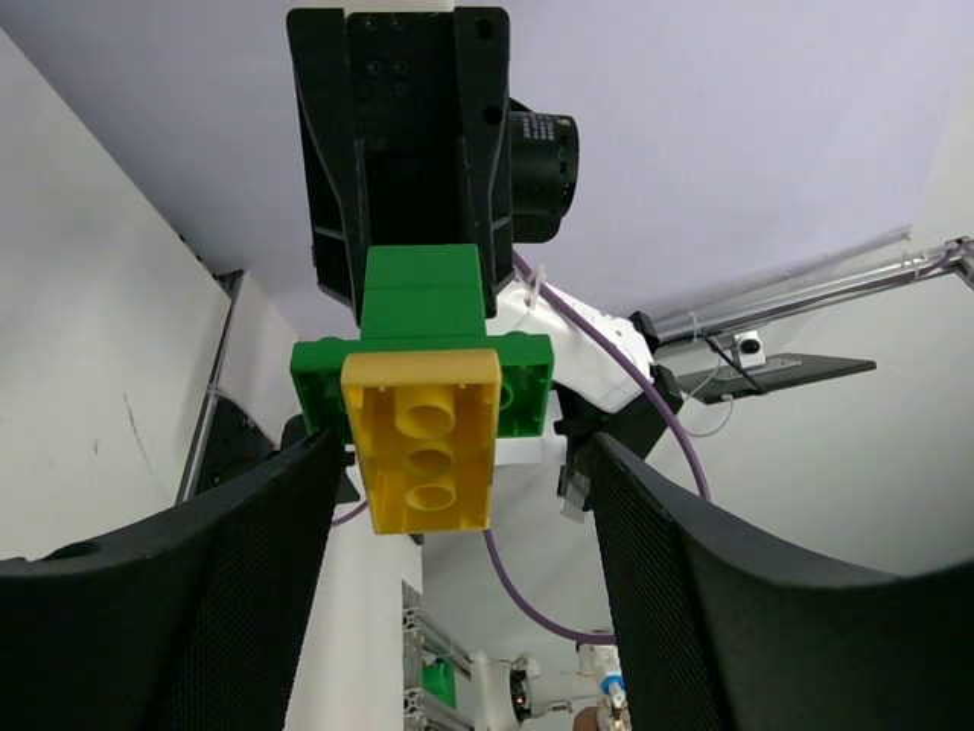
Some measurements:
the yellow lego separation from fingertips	2.1 centimeters
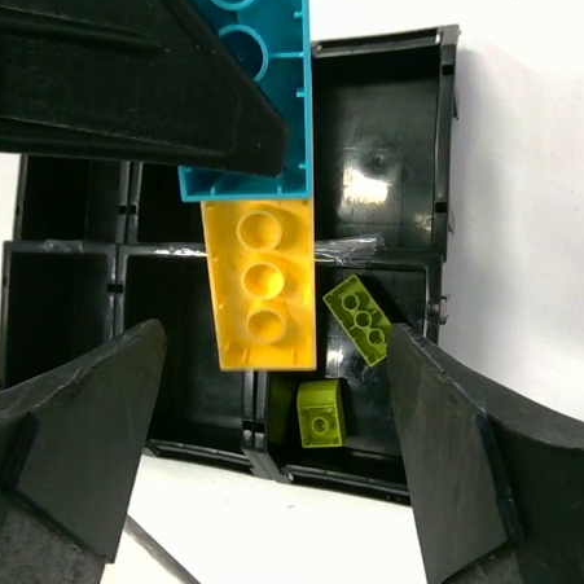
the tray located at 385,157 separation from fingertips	29.4 centimeters
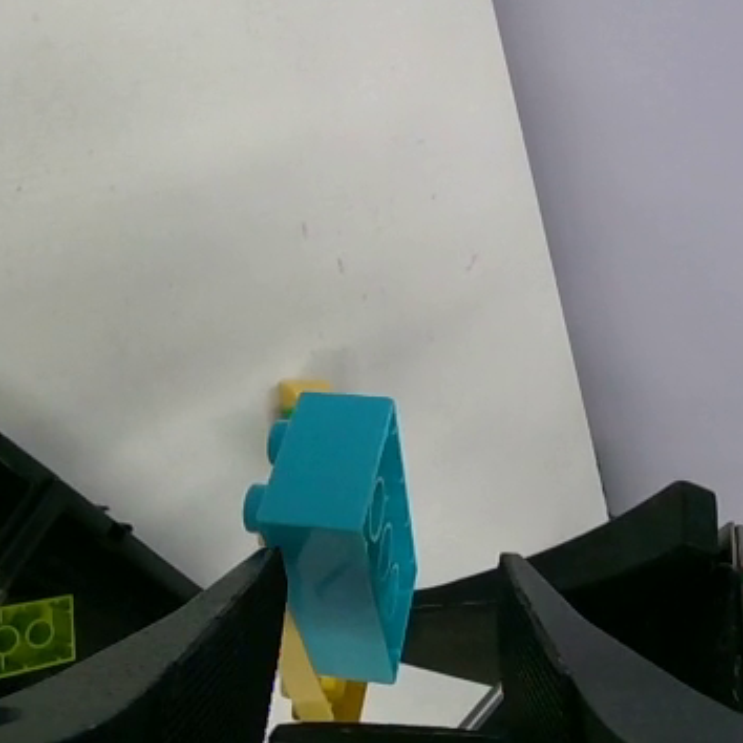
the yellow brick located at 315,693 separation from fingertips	5.7 centimeters
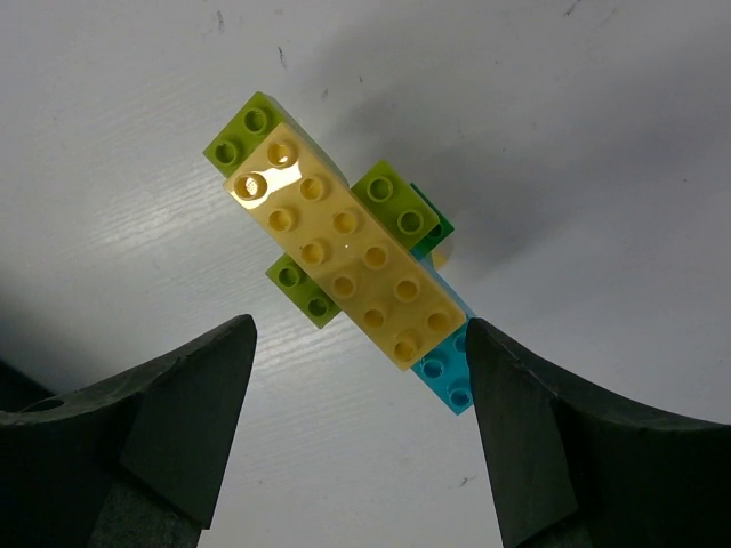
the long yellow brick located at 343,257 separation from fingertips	2.7 centimeters
